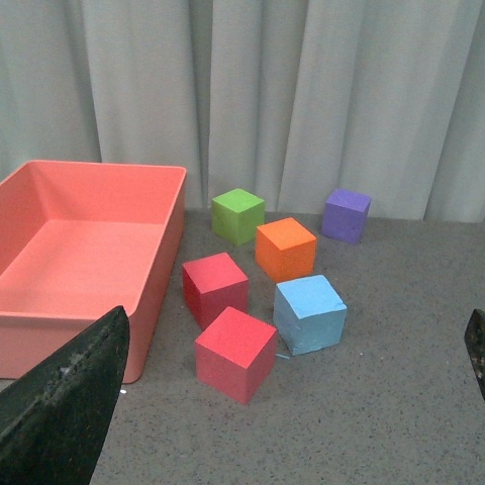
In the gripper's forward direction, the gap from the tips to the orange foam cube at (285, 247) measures 38.1 cm.
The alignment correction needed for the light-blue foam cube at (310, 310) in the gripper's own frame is 4.7 cm right and 20.5 cm down.
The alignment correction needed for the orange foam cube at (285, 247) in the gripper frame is 2.8 cm right and 19.6 cm down.
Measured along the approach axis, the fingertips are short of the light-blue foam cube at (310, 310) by 25.9 cm.
